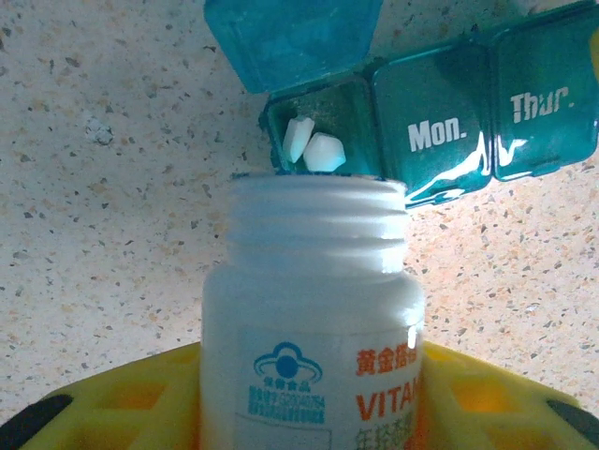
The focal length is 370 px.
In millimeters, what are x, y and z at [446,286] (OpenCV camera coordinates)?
(58, 24, 143)

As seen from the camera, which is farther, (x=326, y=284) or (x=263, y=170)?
(x=263, y=170)

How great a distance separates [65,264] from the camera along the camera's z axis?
0.427ft

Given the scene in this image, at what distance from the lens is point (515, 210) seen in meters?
0.130

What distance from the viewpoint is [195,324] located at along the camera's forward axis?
5.70 inches

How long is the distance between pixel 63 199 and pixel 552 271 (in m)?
0.182

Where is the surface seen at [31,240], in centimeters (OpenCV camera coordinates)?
(-9.3, 0.6, 12.5)

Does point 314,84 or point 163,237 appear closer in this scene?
point 314,84

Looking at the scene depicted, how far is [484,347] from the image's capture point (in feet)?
0.518

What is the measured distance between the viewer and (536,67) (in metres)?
0.088

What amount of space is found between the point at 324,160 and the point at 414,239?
0.173 feet

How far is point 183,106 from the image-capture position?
10.9cm

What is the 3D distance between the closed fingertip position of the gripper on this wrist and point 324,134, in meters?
0.059

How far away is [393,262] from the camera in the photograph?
0.062 metres

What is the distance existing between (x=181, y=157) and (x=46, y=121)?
4.1 centimetres

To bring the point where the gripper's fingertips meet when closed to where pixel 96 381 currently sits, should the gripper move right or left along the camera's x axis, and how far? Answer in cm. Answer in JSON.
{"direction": "left", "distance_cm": 3.9}

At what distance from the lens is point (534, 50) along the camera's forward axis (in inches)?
3.43

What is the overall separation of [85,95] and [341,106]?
0.075 metres

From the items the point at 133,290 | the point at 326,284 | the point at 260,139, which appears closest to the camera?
the point at 326,284

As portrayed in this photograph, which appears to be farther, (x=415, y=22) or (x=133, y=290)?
(x=133, y=290)

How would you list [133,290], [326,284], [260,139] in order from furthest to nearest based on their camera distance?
[133,290] > [260,139] > [326,284]

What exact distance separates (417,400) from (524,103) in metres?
0.077

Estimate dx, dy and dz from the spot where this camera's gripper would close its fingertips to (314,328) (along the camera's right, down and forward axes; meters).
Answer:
(0.001, -0.019, -0.040)

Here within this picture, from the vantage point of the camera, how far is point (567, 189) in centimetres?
12.8

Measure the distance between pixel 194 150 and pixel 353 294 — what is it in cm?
8.0

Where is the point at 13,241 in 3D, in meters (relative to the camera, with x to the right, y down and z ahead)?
(-0.099, 0.006, 0.125)

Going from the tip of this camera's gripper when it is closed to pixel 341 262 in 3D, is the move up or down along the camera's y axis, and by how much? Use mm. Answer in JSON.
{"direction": "up", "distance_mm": 28}
